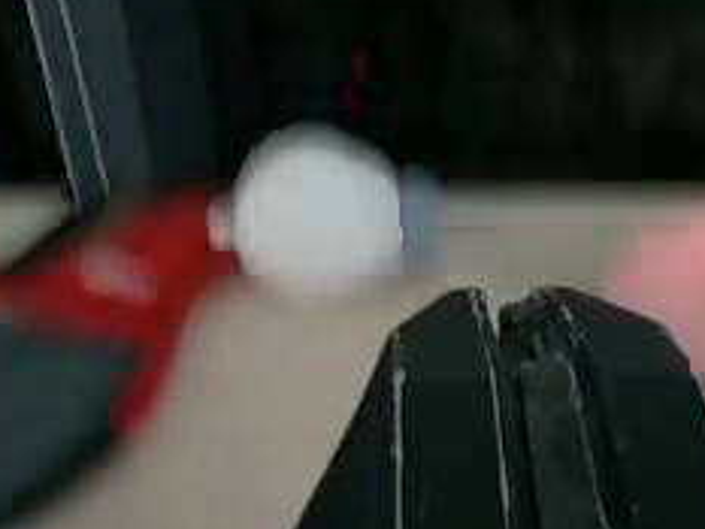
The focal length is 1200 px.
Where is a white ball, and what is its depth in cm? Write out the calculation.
Position in the image: (319, 213)
Opposite edges: (231, 211), (400, 211)
Size in pixels = 400 - 231 = 169 px
Real size ~ 8.1 cm
Distance = focal length * real size / size in pixels = 1200 * 8.1 / 169 = 57.5 cm
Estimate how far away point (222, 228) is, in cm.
59.6
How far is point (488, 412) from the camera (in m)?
0.075
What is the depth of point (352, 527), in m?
0.067
